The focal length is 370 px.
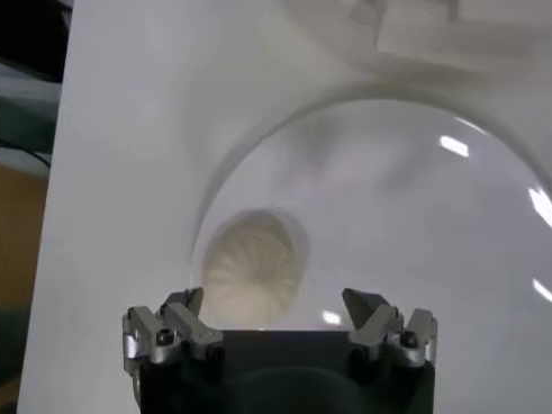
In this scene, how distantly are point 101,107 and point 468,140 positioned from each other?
0.32 metres

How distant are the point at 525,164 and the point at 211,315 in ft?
0.94

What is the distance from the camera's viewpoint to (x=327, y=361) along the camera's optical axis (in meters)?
0.14

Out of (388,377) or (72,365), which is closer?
(388,377)

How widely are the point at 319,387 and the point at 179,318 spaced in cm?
6.8

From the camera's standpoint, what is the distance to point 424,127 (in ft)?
1.03

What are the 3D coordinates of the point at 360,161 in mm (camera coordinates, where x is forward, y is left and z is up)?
(317, -71, 39)

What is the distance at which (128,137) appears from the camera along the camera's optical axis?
33.1 centimetres

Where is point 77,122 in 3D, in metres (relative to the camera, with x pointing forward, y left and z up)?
(0.331, 0.185, 0.079)

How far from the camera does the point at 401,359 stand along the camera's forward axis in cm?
14.4

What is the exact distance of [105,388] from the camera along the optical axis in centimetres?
32.7

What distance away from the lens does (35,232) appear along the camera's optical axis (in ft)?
3.58

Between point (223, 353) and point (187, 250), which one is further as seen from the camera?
point (187, 250)

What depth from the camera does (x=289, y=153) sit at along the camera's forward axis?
309mm

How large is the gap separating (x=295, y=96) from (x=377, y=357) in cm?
24.5

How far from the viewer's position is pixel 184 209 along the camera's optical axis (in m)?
0.33

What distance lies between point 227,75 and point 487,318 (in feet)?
1.03

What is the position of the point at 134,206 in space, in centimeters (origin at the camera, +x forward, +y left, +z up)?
(33.0, 13.0, 0.1)

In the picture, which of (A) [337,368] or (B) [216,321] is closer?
(A) [337,368]

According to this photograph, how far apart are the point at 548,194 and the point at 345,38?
0.710 feet

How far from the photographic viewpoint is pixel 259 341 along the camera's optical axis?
0.15 m
